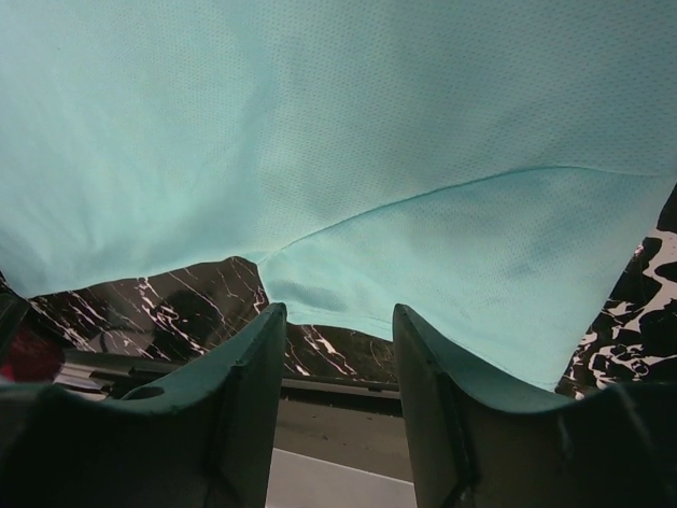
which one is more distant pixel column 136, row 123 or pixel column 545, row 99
Looks like pixel column 136, row 123.
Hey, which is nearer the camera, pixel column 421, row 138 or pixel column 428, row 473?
Pixel column 428, row 473, I think.
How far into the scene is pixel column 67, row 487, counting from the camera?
It's 0.038m away.
